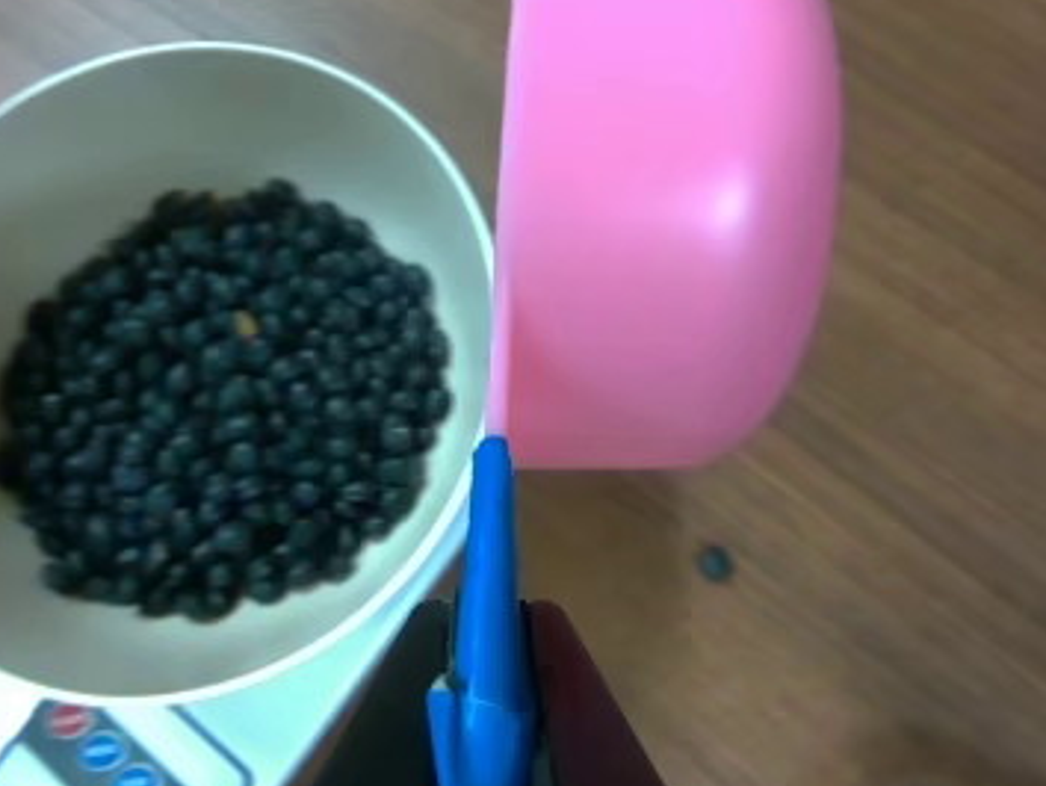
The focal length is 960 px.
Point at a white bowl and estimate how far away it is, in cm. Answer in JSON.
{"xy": [190, 116], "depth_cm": 28.0}
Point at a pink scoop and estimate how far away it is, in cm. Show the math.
Position in the image: (675, 104)
Edge pixels: (504, 160), (834, 184)
Apparent size = sqrt((834 - 504)^2 + (184 - 160)^2) = 331 px
Real size ≈ 3.8 cm
Depth = focal length * real size / apparent size = 960 * 3.8 / 331 = 11.0 cm
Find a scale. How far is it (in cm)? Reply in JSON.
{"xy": [51, 766], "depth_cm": 28.2}
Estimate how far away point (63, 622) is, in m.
0.25
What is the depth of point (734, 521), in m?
0.31
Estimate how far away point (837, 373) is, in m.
0.32
